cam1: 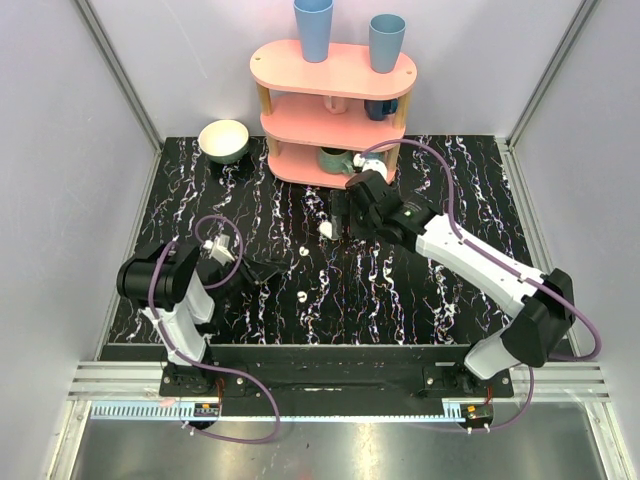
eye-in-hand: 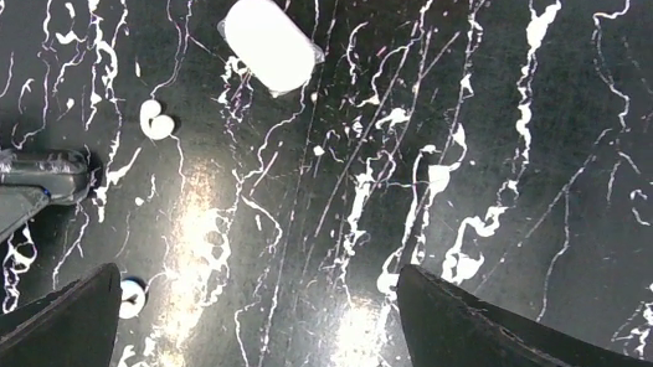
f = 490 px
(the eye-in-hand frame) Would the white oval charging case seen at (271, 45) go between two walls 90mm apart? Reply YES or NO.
YES.
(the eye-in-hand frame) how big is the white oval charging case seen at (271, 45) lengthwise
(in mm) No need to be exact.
69mm.
